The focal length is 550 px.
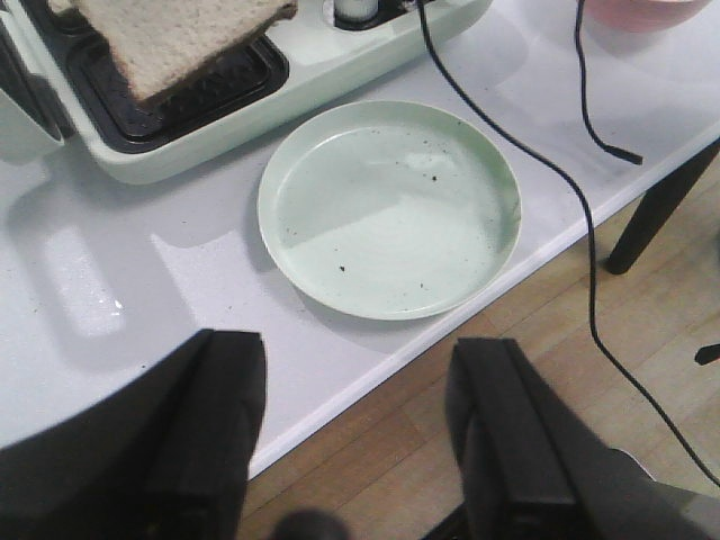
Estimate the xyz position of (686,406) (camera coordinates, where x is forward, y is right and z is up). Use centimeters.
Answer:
(111.5, 65.3, -32.4)

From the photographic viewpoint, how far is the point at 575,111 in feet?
1.496

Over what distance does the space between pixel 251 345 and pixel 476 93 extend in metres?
0.405

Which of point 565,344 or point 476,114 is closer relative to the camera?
point 476,114

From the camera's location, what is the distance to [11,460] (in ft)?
0.222

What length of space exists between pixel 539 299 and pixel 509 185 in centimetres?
89.6

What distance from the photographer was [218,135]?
379 millimetres

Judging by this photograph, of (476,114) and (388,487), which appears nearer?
(476,114)

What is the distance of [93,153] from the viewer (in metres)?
0.358

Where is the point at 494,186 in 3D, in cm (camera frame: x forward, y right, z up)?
(40.7, 9.8, 4.3)

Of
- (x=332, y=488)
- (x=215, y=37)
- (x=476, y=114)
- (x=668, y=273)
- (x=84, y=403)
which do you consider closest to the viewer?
(x=215, y=37)

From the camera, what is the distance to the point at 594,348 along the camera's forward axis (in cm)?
117.4

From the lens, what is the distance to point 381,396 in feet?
3.682

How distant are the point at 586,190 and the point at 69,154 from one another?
396mm

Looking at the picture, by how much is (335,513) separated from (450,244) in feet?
2.650

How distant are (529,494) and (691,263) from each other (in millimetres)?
1409

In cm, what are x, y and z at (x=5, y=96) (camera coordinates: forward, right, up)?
(27.5, -17.6, 7.4)

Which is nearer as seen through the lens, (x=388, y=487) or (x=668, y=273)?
(x=388, y=487)

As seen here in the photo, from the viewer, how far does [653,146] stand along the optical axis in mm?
438

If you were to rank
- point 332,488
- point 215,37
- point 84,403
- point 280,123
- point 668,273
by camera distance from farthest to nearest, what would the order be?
point 668,273
point 332,488
point 280,123
point 84,403
point 215,37

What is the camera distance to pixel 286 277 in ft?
1.248

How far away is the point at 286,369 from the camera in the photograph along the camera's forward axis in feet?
1.144

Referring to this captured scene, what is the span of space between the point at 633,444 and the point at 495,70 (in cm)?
90.4
